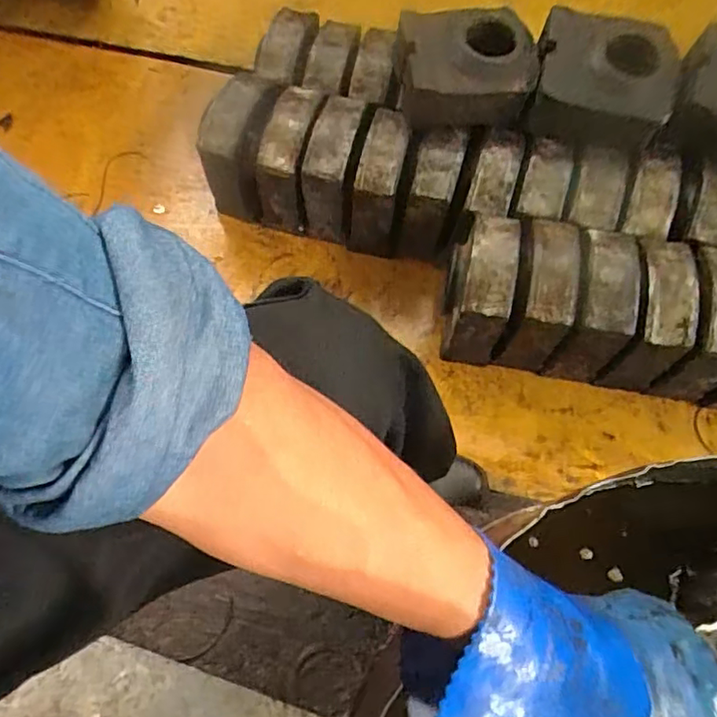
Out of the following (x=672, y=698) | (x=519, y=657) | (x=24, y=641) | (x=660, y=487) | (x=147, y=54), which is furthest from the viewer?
(x=147, y=54)

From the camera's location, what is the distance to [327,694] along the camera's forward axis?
0.711 m

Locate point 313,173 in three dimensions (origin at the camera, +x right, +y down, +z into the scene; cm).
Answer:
(-6.7, -26.8, 86.8)

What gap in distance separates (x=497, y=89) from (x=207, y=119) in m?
0.419

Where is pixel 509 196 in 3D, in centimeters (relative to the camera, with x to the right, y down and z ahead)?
(21.0, -22.5, 85.0)

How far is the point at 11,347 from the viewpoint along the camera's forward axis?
0.572ft

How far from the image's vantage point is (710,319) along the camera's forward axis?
2.496 ft

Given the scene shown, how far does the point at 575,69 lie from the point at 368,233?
1.241 ft

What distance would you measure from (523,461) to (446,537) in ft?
2.069

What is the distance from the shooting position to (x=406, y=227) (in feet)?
3.049

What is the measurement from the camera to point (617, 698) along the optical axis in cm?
31.0

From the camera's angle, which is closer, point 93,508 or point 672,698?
point 93,508

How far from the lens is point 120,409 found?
0.640 feet

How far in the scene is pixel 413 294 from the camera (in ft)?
3.451

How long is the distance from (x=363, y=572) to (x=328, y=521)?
0.034 meters

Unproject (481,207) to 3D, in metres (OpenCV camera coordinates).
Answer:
(0.172, -0.211, 0.852)

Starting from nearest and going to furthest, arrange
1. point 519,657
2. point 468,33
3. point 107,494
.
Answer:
point 107,494
point 519,657
point 468,33

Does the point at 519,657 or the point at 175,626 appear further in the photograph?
the point at 175,626

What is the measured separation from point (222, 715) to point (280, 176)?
0.739m

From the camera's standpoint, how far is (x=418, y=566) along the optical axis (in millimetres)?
271

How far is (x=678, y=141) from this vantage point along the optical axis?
0.882 m

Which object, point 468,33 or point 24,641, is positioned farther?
point 468,33

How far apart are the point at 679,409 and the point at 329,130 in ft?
2.202
